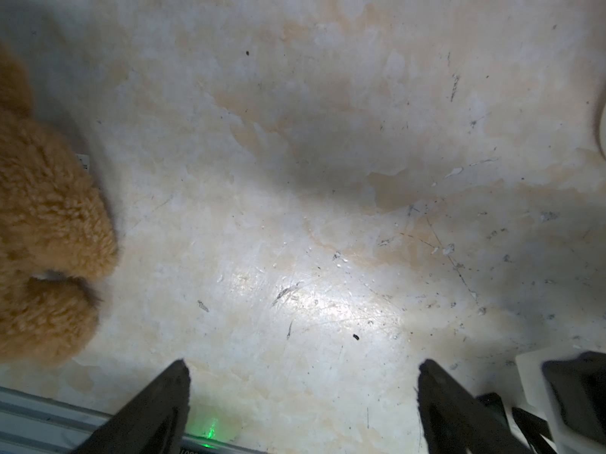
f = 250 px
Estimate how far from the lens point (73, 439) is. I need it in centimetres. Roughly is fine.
24cm

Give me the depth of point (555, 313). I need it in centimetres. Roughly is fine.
20cm

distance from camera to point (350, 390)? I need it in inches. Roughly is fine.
9in

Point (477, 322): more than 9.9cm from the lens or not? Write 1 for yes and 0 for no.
1

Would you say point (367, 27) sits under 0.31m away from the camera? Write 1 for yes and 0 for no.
1

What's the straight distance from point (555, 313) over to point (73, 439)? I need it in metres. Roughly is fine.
0.43m

